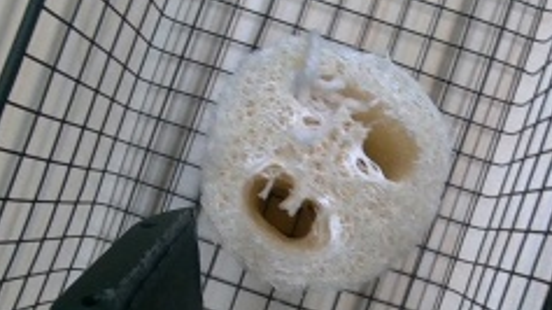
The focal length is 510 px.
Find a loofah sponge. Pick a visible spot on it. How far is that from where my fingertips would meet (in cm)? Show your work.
Where the fingertips would meet: at (376, 241), depth: about 11.4 cm
Loofah sponge: at (327, 161), depth: about 12.0 cm
Ahead = object depth - fingertip depth = 12.0 - 11.4 = 0.6 cm
Right of the fingertips: about -1.1 cm
Down from the fingertips: about -1.8 cm
Straight-line distance = sqrt(ahead^2 + right^2 + down^2) = sqrt(0.6^2 + (-1.1)^2 + (-1.8)^2) = 2.2 cm
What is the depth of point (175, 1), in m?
0.201
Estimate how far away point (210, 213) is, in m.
0.120
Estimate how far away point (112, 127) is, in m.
0.200
